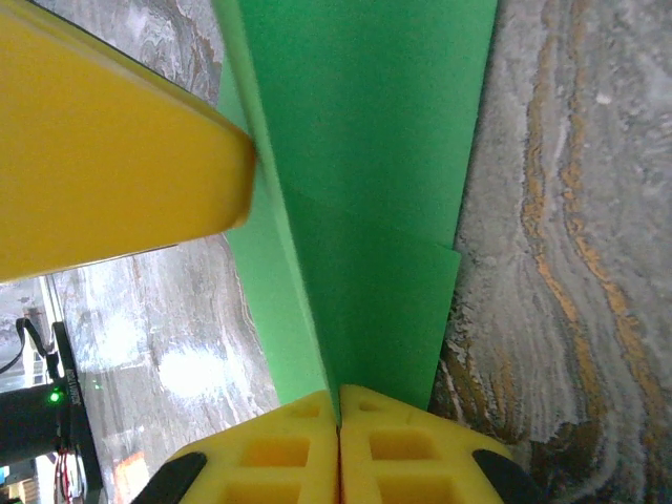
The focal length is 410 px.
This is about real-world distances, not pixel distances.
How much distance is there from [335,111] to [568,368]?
0.211ft

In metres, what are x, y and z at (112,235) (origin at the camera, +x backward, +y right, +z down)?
(-0.054, -0.030, -0.002)

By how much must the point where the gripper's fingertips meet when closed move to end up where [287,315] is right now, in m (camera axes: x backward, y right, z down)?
(-0.024, -0.015, -0.017)

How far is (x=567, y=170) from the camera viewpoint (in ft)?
0.208

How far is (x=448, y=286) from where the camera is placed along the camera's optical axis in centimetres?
7.9

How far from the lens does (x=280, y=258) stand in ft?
0.387

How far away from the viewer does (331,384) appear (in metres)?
0.083

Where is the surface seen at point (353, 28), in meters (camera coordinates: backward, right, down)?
(-0.082, 0.003, -0.045)

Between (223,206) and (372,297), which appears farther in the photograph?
(372,297)

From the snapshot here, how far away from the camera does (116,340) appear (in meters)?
0.271

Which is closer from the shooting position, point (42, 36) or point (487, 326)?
point (42, 36)

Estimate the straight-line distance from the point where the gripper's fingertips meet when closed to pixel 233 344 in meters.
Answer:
0.066

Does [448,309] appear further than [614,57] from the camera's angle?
Yes

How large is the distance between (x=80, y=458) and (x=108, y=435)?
7.3 cm

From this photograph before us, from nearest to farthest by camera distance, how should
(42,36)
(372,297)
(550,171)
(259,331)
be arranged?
(42,36) < (550,171) < (372,297) < (259,331)

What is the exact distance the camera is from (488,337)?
7.4cm

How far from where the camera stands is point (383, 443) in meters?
0.071

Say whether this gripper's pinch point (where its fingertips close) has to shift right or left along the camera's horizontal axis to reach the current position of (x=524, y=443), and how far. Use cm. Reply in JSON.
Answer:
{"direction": "right", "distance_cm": 3.1}

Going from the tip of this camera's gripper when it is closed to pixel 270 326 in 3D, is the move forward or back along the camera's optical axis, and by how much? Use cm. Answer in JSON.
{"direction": "forward", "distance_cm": 3.1}

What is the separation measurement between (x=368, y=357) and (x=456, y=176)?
0.042 meters

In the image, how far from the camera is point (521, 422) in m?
0.070

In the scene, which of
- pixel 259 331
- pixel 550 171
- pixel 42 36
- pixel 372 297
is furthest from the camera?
pixel 259 331

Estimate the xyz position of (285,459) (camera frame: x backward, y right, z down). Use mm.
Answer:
(-71, -9, 36)

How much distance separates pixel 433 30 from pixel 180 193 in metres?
0.054

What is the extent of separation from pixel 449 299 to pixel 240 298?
8.4cm

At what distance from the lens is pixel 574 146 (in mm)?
63
